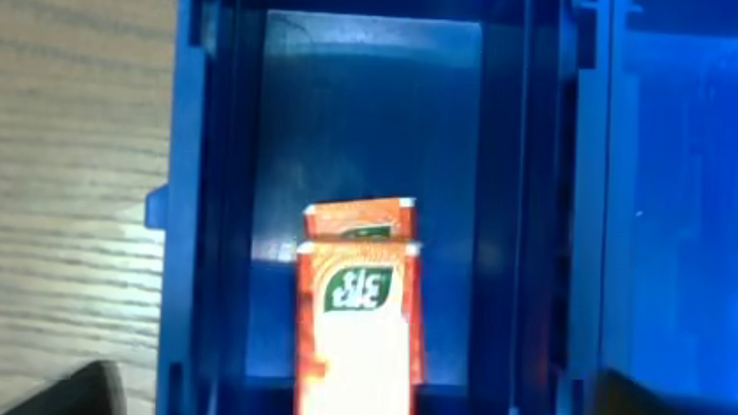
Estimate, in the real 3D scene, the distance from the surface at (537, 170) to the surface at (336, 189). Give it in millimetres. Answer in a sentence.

The distance from the surface at (537, 170) to the surface at (336, 189) is 77 millimetres.

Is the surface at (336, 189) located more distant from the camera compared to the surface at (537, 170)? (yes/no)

yes

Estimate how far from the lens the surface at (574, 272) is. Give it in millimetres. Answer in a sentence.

Judging by eye, the surface at (574, 272) is 130 millimetres from the camera.

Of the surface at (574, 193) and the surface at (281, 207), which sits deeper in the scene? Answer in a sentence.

Between the surface at (574, 193) and the surface at (281, 207), the greater distance from the camera belongs to the surface at (281, 207).

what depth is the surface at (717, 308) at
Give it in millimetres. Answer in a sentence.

The estimated depth of the surface at (717, 308) from the camera is 216 millimetres.

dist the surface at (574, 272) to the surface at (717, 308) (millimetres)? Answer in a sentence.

Measured in 3D, the distance from the surface at (574, 272) to the surface at (717, 308) is 121 millimetres.

